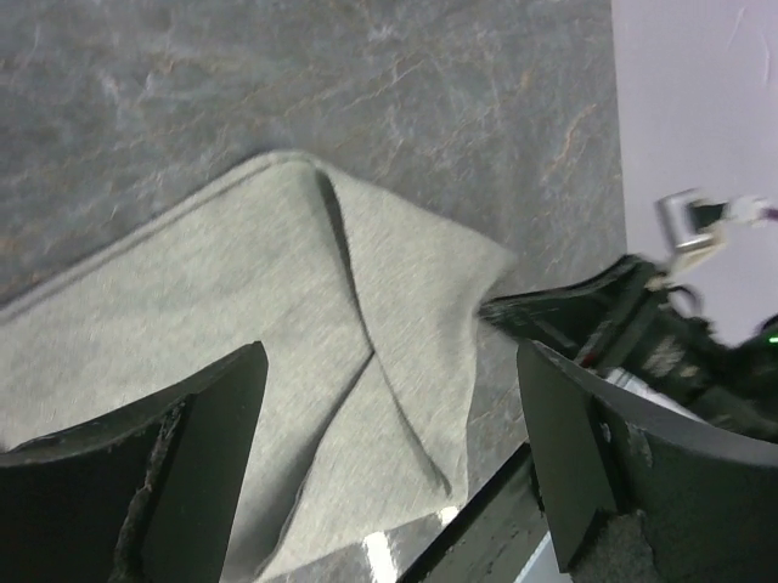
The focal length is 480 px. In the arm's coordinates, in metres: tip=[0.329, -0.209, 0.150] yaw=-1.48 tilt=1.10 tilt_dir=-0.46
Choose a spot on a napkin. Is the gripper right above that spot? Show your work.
Napkin: pixel (243, 316)
Going straight down, the gripper lands at: (202, 327)
Gap right in the image: about 0.024 m
Gap up in the image: about 0.005 m
Image right, in the arm's axes = (cos(yaw), sin(yaw)) = (cos(-1.48), sin(-1.48)) = (0.091, -0.996)
Image up, in the arm's axes = (-sin(yaw), cos(yaw)) = (0.996, 0.091)
Move = gap right * image right + gap up * image up = 0.024 * (0.091, -0.996) + 0.005 * (0.996, 0.091) = (0.007, -0.023) m
New position = tip + move = (0.329, -0.209) + (0.007, -0.023) = (0.336, -0.232) m
Length of the move = sqrt(0.007^2 + (-0.023)^2) = 0.024 m
Lined up (within 0.02 m)? 0.024 >= 0.02, so no
